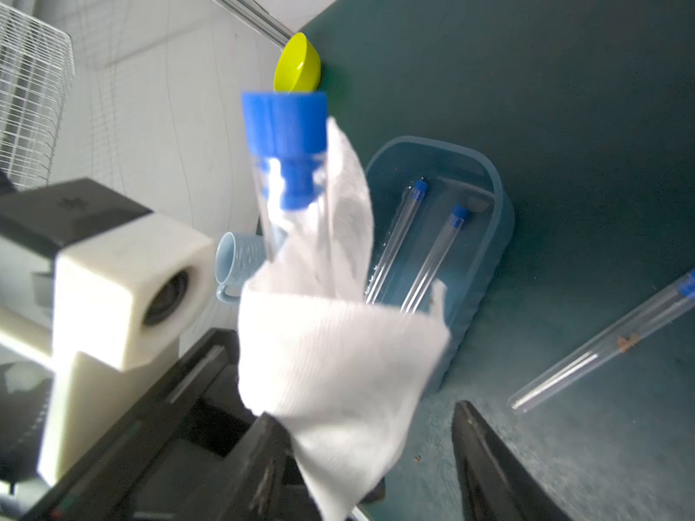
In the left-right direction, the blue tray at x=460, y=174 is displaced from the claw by 10.0 centimeters to the right.
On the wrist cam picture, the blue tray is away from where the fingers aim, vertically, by 2.1 centimeters up.
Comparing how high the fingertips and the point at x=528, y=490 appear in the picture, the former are higher.
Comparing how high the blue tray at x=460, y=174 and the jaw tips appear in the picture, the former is higher.
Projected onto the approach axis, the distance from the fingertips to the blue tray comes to 24.9 centimeters.
